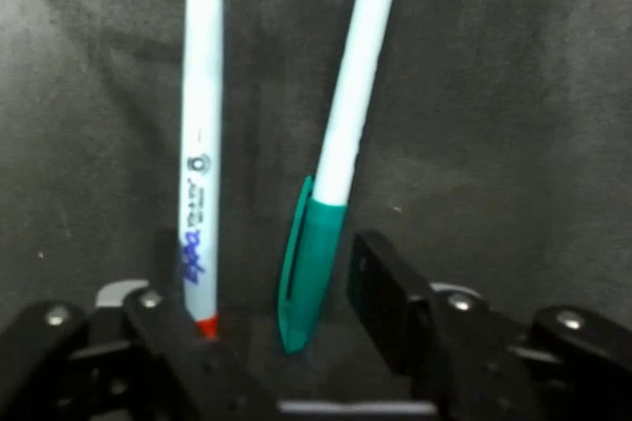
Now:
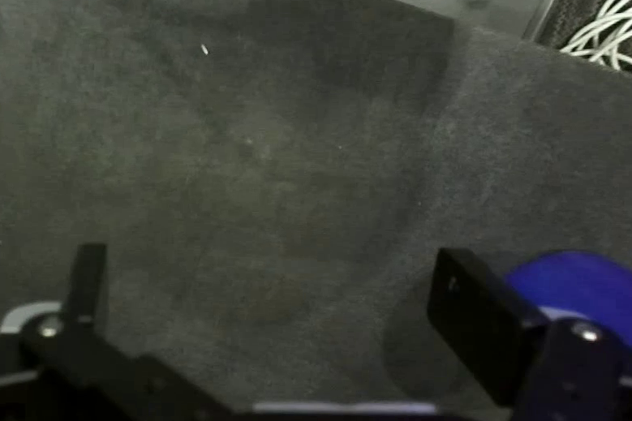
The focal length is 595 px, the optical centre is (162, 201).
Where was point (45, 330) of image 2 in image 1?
on the gripper
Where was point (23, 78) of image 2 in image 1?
out of view
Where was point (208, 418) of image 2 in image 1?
on the gripper
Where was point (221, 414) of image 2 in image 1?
on the gripper
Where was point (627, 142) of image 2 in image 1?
out of view
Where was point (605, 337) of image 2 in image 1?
on the gripper
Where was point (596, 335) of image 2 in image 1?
on the gripper
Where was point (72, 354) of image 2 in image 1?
on the gripper
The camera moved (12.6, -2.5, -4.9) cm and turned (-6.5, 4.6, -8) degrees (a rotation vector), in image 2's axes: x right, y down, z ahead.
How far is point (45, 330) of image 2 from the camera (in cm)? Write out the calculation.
Same point in image 1: it moves with the camera, so can't triangulate
Depth ≈ 11.2 cm
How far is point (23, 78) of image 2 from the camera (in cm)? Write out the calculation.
Same point in image 1: out of view, so can't triangulate
Depth ≈ 21.5 cm
